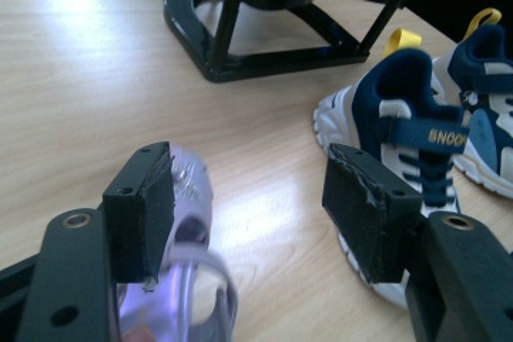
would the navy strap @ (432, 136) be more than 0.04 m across No.
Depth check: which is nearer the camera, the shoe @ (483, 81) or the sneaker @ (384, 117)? The sneaker.
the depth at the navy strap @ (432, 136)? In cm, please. 21.0 cm.
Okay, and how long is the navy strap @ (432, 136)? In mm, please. 57 mm.
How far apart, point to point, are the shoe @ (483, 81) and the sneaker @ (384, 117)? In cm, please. 19.6 cm.
